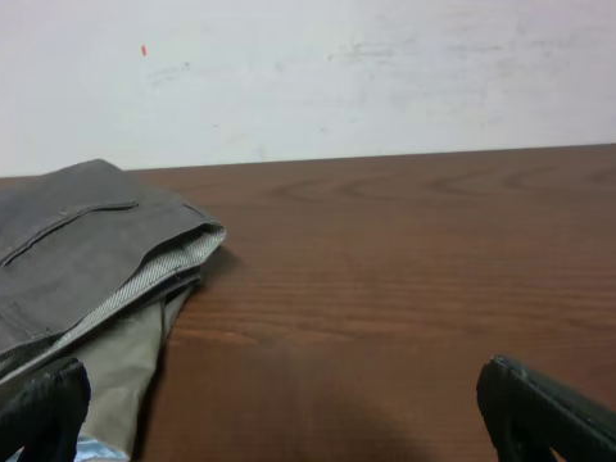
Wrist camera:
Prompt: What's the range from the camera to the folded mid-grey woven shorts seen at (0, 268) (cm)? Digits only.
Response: 31.0

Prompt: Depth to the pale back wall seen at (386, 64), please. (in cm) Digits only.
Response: 54.8

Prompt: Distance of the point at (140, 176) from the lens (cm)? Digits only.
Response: 59.6

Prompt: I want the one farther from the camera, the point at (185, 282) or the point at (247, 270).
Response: point at (247, 270)

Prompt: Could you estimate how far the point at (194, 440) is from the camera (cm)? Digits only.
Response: 25.5

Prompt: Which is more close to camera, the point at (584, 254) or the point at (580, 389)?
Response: point at (580, 389)

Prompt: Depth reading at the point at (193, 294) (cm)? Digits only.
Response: 37.1

